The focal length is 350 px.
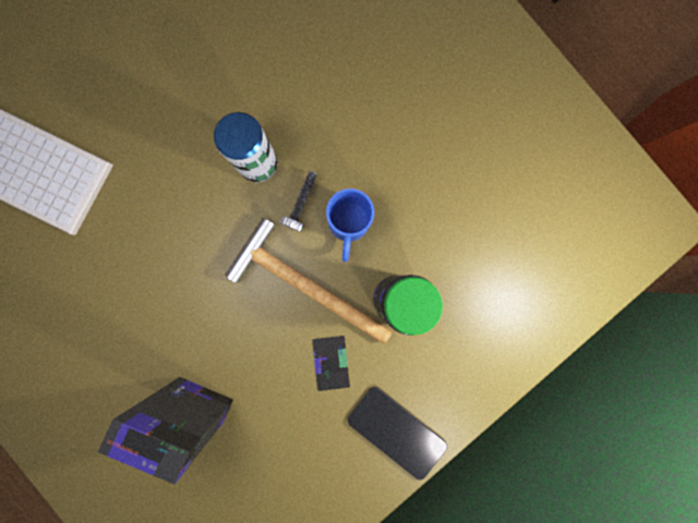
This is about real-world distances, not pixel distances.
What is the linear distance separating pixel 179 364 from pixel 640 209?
0.823 m

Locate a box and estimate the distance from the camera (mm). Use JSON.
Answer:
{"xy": [167, 429], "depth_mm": 426}

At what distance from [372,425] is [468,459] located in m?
0.386

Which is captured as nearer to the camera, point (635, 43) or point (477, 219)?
point (477, 219)

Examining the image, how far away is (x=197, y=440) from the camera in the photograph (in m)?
0.430

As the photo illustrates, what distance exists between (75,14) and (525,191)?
0.818 m

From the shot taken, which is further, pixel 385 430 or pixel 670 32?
pixel 670 32

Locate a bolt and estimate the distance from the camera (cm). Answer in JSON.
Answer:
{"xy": [299, 204], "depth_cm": 56.7}

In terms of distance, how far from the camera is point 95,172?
0.568m

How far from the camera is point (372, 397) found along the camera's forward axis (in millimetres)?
574

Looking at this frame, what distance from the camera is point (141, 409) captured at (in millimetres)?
444

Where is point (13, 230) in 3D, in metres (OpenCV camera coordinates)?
(-0.548, -0.051, 0.576)

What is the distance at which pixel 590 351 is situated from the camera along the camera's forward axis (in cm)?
83.0

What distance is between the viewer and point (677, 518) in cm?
45.1

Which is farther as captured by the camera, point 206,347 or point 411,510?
point 411,510

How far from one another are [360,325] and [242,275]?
205mm

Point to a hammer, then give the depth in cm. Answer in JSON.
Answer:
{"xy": [299, 281], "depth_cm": 56.1}

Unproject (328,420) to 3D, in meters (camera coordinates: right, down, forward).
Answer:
(-0.033, 0.261, 0.578)

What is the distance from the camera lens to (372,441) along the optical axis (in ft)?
1.873

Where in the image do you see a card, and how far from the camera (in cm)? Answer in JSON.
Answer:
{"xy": [331, 363], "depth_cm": 58.1}

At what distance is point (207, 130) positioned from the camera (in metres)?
0.592
